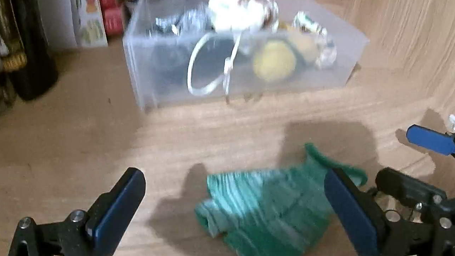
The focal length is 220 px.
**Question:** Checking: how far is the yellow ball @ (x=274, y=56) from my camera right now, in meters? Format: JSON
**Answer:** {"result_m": 0.196}

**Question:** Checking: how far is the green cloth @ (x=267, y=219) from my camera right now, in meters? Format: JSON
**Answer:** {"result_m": 0.118}

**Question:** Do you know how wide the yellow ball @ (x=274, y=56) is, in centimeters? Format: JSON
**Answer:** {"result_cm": 4.3}

